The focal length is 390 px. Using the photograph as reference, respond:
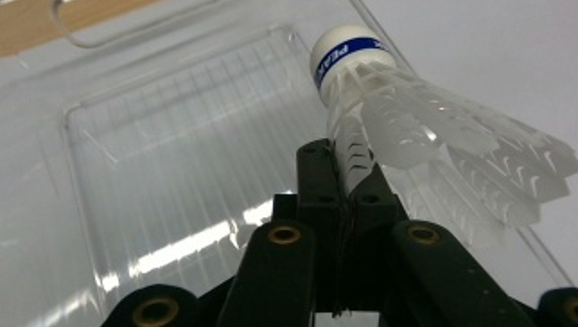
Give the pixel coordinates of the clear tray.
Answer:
[139, 151]

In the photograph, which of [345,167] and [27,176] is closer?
[345,167]

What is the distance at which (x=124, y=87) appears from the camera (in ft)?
0.778

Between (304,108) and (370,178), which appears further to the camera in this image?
(304,108)

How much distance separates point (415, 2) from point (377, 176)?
0.198m

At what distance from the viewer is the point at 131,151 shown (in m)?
0.219

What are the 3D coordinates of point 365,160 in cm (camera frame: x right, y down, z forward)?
(1.8, -0.1, 9.4)

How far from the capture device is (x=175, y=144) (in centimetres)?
21.9

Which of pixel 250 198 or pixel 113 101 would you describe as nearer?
pixel 250 198

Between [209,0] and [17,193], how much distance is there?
0.164 meters

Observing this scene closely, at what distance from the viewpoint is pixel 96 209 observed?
206 millimetres

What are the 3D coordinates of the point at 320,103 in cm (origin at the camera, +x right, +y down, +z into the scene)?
(1.8, -3.4, 22.1)

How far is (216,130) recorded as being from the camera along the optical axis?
0.220 meters

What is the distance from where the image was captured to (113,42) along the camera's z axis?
0.252 meters

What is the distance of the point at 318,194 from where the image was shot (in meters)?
0.084

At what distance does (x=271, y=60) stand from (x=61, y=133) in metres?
0.130

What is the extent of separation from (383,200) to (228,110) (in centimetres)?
15.8

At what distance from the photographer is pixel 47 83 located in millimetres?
242
